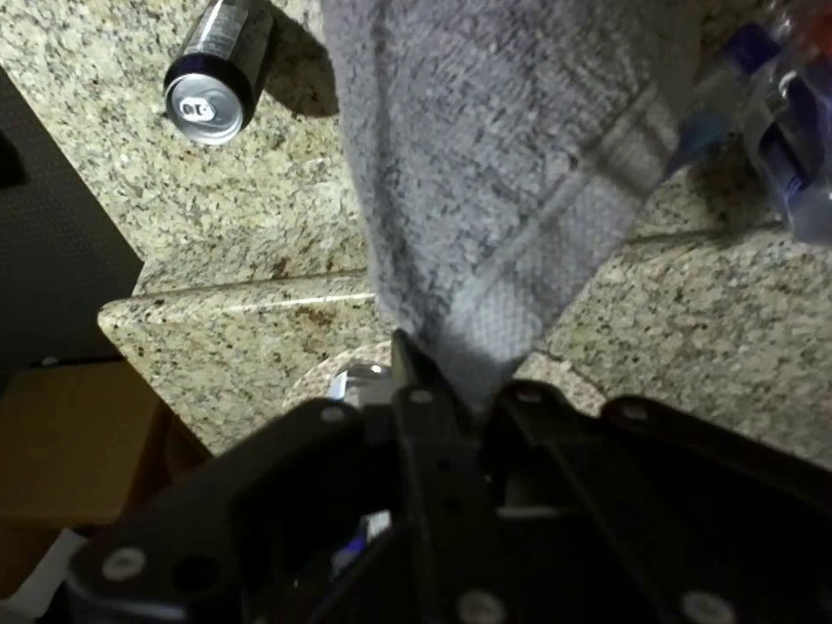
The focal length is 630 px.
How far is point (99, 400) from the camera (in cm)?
219.3
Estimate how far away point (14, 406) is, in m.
2.304
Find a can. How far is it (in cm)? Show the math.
Position in the image: (213, 74)
Endpoints: (178, 54), (263, 82)
Apparent size = sqrt((263 - 178)**2 + (82 - 54)**2) = 89 px
Actual size ~ 6.2 cm
Distance from the camera = focal length * actual size / apparent size = 630 * 6.2 / 89 = 43.9 cm
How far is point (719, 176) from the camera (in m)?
0.571
